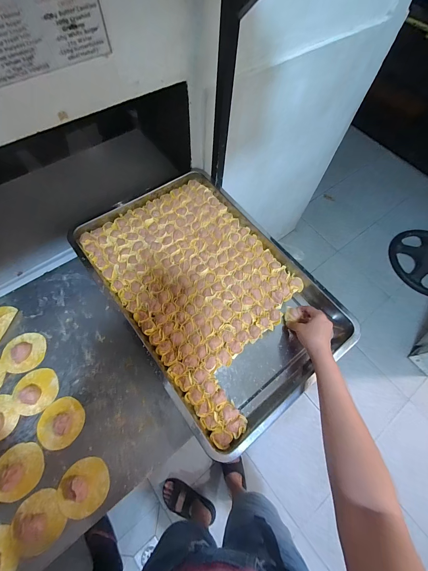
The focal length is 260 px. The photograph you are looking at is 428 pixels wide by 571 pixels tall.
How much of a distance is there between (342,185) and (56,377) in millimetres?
1977

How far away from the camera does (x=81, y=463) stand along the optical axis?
0.448 meters

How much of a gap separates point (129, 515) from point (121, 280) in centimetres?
104.9

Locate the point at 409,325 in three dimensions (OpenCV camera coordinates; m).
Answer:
(1.051, 0.214, 1.380)

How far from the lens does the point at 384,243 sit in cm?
165.9

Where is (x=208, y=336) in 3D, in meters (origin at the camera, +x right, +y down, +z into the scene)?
(-0.012, 0.102, 0.520)

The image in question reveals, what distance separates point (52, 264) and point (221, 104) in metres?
0.521

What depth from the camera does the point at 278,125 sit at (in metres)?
0.805

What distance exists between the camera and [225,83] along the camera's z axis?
1.629 feet

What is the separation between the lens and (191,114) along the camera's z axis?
0.576 meters

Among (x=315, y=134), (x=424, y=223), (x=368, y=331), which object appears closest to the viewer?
(x=315, y=134)

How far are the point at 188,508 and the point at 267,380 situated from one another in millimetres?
846

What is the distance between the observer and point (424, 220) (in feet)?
5.758

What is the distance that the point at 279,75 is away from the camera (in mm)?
655

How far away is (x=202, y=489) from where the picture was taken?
1076mm

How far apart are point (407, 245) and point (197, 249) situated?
1.641 metres

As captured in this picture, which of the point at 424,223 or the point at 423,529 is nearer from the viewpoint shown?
the point at 423,529

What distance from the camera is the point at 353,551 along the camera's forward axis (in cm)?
26.1

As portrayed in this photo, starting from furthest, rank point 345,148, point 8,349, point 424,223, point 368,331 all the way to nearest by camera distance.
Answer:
point 345,148
point 424,223
point 368,331
point 8,349

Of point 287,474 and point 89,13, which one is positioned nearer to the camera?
point 89,13

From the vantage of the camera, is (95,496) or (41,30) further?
(95,496)

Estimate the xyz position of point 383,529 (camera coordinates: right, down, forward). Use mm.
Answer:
(172, 248, 261)

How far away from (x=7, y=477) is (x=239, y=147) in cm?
89.1
